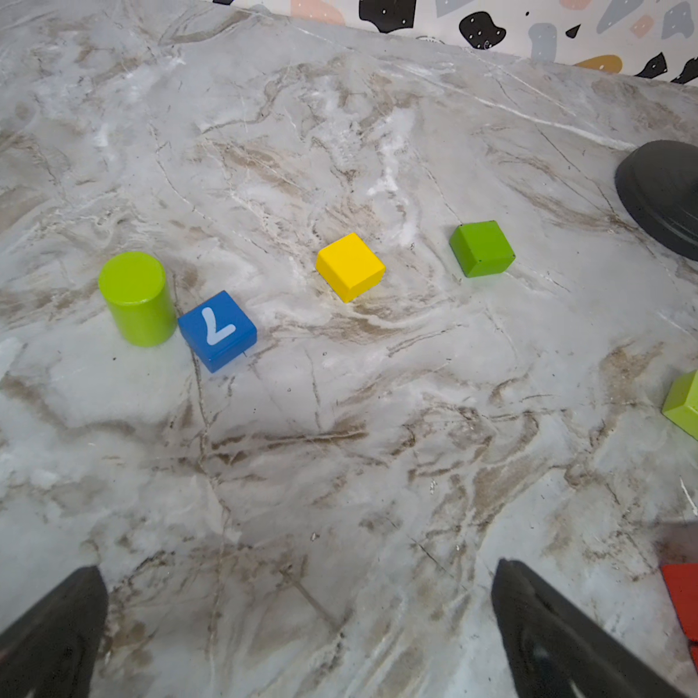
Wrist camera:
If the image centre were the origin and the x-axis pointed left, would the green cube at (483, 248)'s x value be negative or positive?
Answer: negative
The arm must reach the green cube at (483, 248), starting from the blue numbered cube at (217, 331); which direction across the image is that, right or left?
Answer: right
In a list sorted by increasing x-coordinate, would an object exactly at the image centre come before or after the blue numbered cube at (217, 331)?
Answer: after
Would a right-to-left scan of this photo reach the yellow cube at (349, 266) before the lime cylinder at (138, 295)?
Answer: yes
